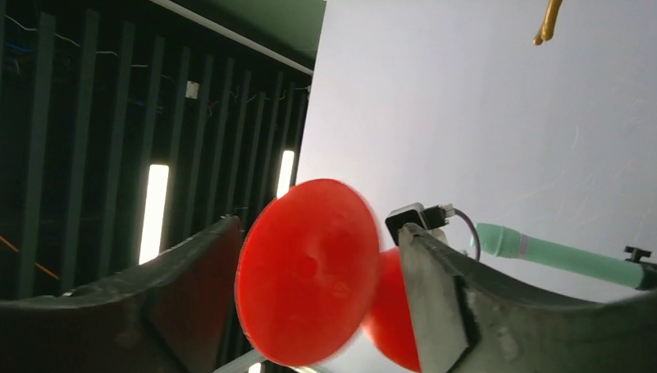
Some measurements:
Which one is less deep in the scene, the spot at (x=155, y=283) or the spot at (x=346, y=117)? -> the spot at (x=155, y=283)
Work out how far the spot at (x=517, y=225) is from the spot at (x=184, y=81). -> 1698 mm
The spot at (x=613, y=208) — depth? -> 641 mm
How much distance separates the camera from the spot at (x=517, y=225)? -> 722 mm
